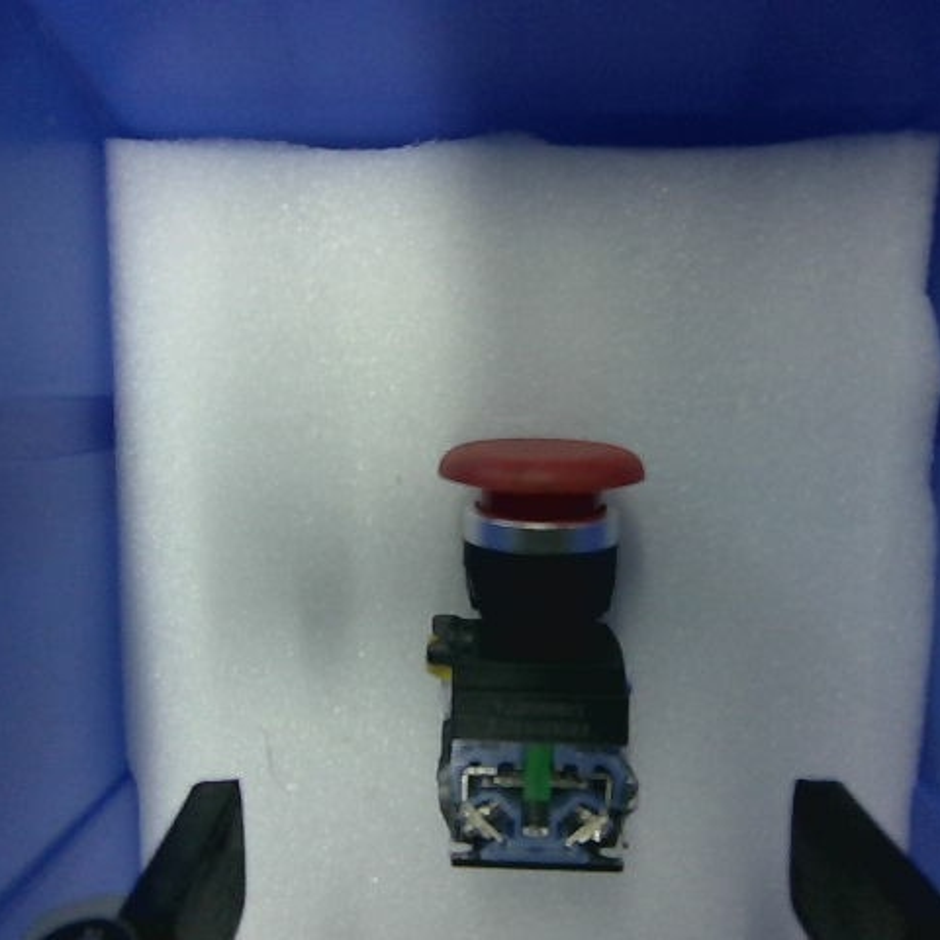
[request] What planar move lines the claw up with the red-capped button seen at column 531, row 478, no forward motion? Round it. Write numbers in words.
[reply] zero inches right, two inches up
